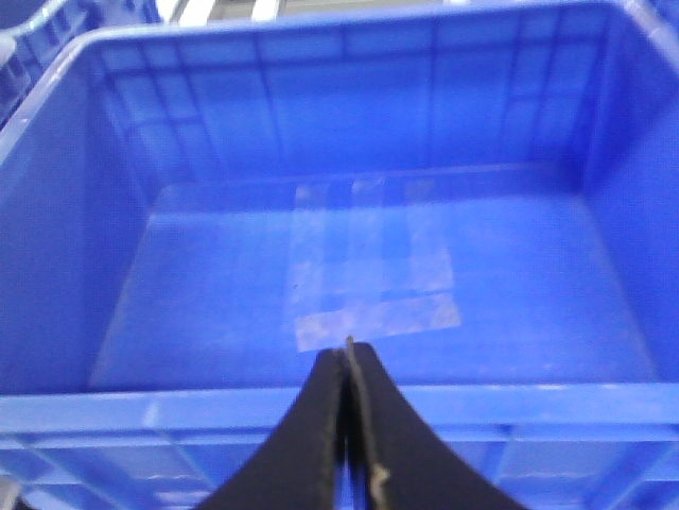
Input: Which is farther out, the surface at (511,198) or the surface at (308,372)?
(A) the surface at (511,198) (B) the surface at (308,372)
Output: A
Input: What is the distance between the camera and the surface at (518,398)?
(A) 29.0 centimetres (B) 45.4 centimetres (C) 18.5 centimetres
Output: C
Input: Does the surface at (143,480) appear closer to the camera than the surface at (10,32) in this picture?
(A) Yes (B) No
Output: A
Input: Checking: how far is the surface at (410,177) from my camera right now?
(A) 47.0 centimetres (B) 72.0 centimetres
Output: A
